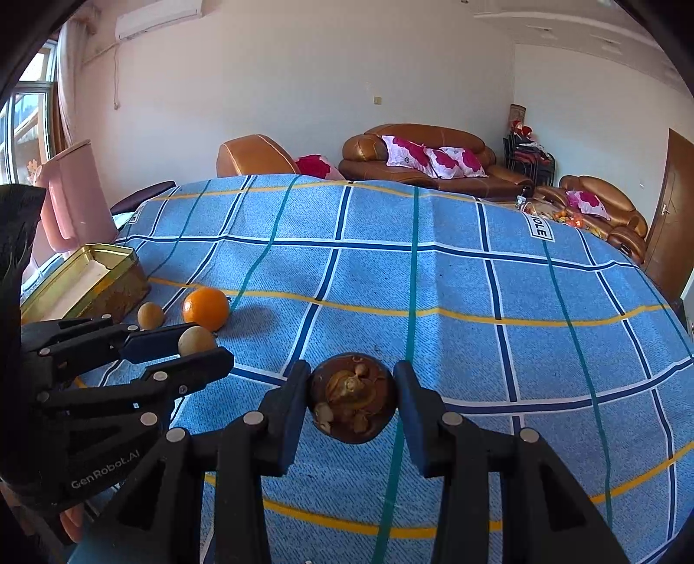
How far is pixel (507, 346) from pixel (189, 181)?
Options: 261.9 cm | 452.6 cm
261.9 cm
From the camera's point of view, which is nearer: pixel (332, 198) or pixel (362, 146)?
Options: pixel (362, 146) | pixel (332, 198)
pixel (332, 198)
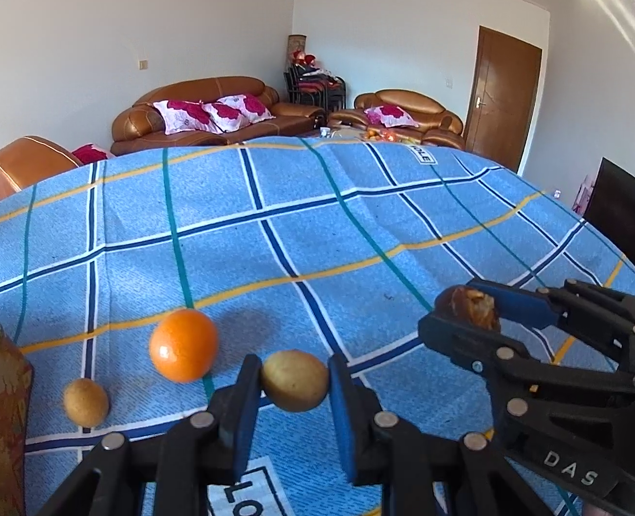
How far is pixel (138, 396) from pixel (297, 313)?
Options: 6.5 cm | 11.1 cm
11.1 cm
From the camera's point of view, which is nearer: pixel (322, 320) or pixel (243, 41)?
Options: pixel (243, 41) | pixel (322, 320)
pixel (322, 320)
